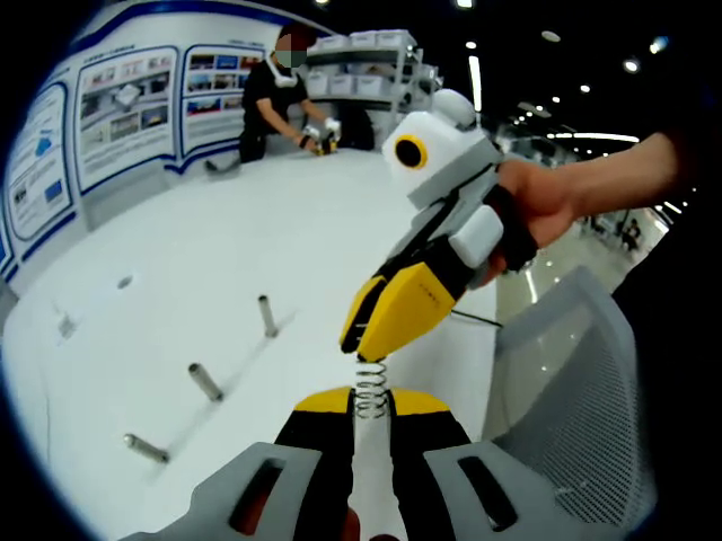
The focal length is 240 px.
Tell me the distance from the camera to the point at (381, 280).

13.7 cm.

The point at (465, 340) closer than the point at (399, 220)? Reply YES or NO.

YES.

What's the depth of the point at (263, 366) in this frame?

23.1 cm.

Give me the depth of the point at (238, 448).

15.4 cm.

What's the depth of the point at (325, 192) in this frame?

70.2 cm.

